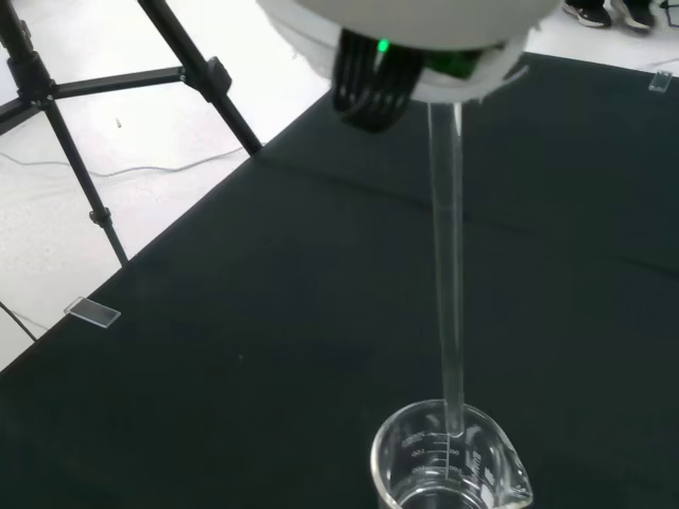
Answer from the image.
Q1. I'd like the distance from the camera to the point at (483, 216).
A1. 23.2 inches.

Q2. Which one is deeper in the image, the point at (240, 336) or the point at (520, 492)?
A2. The point at (240, 336).

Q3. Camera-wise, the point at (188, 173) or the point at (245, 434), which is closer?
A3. The point at (245, 434).

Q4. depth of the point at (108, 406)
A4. 18.2 inches.

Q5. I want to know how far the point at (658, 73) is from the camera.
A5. 29.9 inches.

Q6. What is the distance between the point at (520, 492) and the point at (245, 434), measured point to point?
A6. 7.9 inches.

